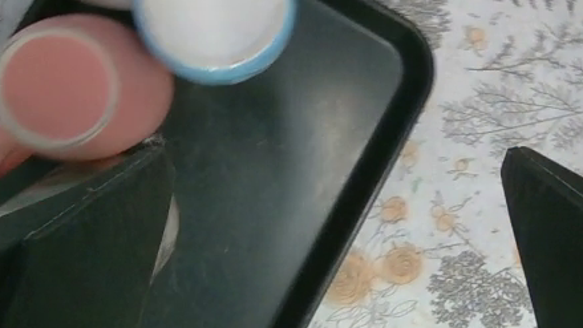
Would a rule saying the gripper must be to the right of the pink mug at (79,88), in the camera's view, be satisfied?
Answer: Yes.
Suppose two copies of the pink mug slid sideways at the same speed in opposite directions. Which way, right or left, is the one that exits the photo last going?
Answer: Right.
